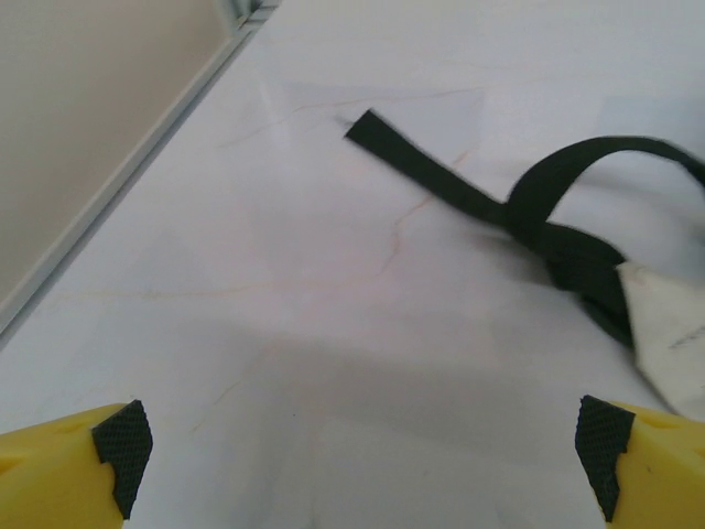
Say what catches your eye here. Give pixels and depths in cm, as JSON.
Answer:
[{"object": "strap", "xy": [485, 198], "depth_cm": 22.6}]

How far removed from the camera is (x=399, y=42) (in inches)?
13.51

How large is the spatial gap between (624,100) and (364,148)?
0.524 feet

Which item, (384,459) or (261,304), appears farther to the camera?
(261,304)

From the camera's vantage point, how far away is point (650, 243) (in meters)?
0.196

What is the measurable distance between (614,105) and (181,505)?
1.001ft

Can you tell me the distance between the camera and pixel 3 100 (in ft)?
0.887

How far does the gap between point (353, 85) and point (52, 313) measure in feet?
0.787

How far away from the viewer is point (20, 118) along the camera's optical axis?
28.0cm

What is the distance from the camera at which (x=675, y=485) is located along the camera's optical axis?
2.60 inches

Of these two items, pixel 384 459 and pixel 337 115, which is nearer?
pixel 384 459

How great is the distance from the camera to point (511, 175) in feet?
0.772

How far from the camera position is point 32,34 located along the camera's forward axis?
0.281 m

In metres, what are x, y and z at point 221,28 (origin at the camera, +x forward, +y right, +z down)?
(0.446, -0.136, -0.245)

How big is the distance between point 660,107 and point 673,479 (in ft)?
0.849

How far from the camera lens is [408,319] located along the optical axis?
0.632 feet

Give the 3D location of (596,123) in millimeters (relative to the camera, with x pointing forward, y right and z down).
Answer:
(251, 142, -82)
